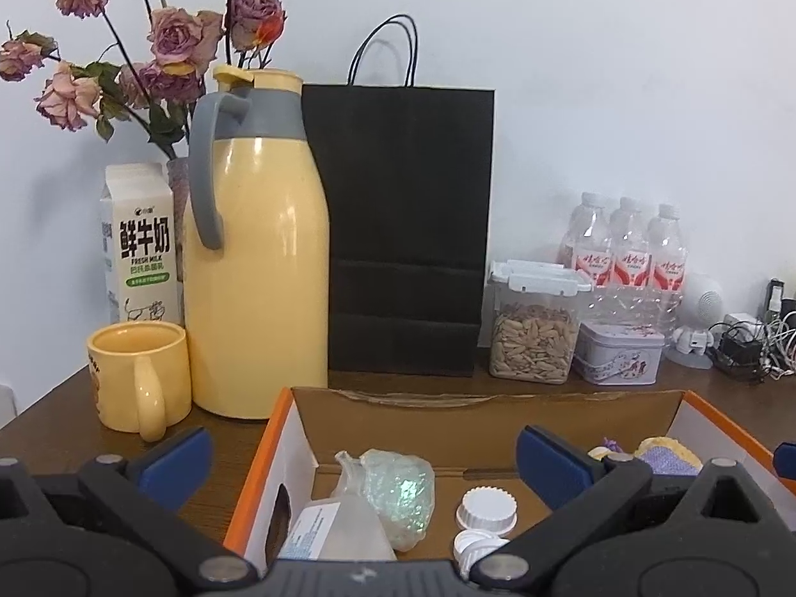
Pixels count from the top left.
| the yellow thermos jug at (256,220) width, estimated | 13.2 cm. |
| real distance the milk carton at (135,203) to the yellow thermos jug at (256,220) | 17.9 cm. |
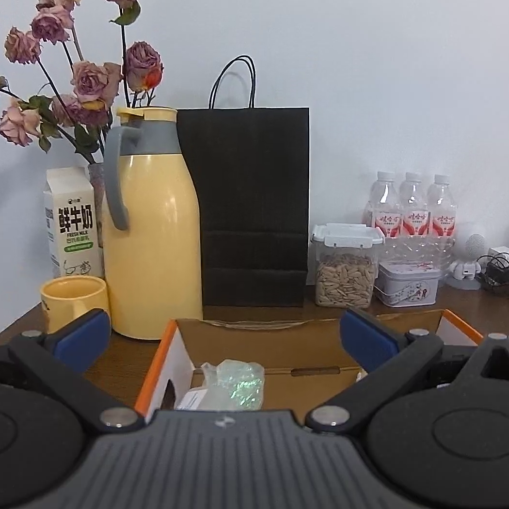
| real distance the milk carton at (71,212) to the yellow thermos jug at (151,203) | 17.8 cm. |
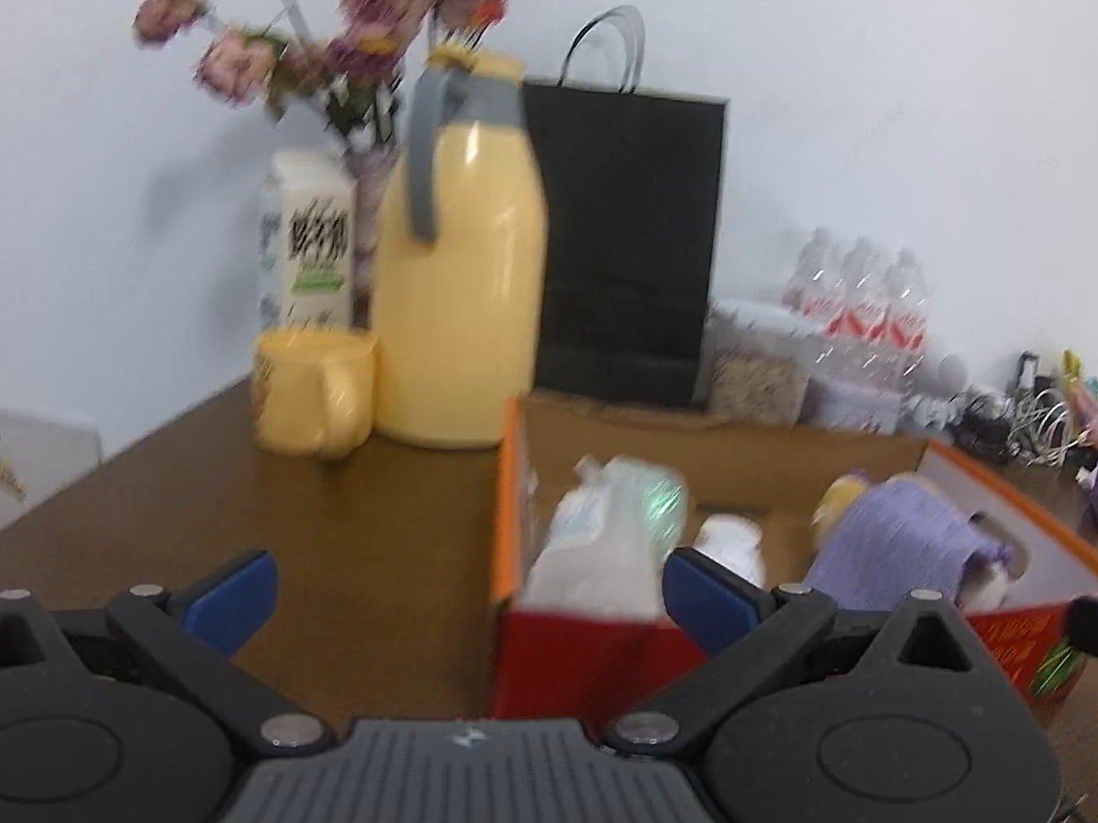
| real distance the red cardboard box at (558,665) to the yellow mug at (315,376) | 29.5 cm. |
